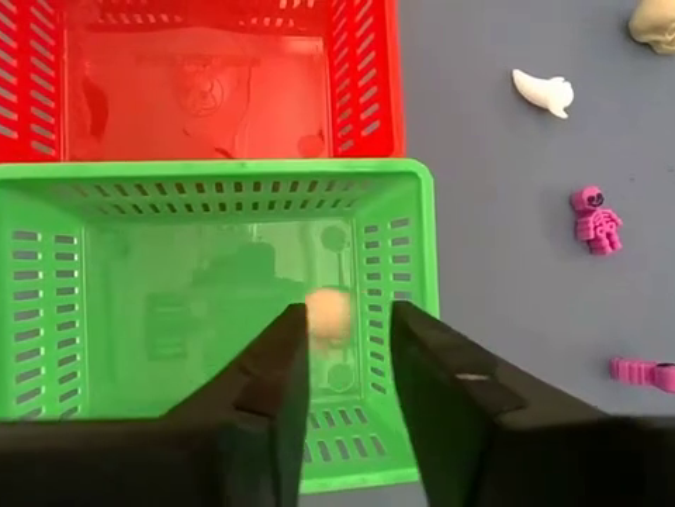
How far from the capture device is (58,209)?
0.552 ft

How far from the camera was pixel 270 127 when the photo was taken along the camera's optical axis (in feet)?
0.705

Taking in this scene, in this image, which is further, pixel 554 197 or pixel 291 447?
pixel 554 197

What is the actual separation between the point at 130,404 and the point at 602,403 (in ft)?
0.763

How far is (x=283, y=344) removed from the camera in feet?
0.262

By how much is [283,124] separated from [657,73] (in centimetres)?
21.1

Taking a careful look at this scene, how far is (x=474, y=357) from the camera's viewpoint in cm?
7.7

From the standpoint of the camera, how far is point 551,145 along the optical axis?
0.248 meters

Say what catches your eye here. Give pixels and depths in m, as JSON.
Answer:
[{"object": "green basket", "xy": [26, 282], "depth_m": 0.150}, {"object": "cream trinket", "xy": [328, 316], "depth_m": 0.212}]

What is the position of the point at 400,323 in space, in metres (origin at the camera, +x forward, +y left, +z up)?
(0.094, -0.012, -0.014)

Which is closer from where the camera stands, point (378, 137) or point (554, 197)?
point (378, 137)

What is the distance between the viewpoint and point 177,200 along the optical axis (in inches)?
6.89

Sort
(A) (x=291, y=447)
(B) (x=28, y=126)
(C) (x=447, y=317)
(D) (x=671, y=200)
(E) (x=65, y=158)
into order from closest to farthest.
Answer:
(A) (x=291, y=447), (B) (x=28, y=126), (E) (x=65, y=158), (C) (x=447, y=317), (D) (x=671, y=200)

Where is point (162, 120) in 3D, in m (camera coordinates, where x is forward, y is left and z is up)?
(0.204, 0.081, 0.061)

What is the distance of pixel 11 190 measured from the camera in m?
0.144

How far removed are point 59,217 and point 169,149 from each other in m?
0.057

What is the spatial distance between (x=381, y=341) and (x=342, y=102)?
109 mm

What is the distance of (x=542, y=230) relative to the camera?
0.799 feet
